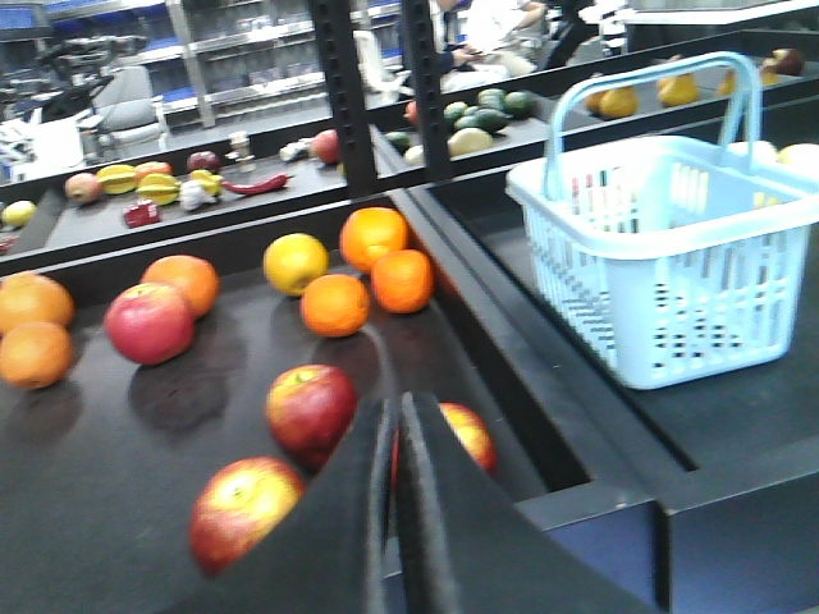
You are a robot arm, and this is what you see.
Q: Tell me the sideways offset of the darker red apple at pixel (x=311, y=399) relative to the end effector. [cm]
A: 5.9 cm to the left
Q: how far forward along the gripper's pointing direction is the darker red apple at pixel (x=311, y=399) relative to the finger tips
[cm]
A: Around 32.8 cm
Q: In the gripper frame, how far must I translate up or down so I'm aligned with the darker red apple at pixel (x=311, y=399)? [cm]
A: 19.8 cm down
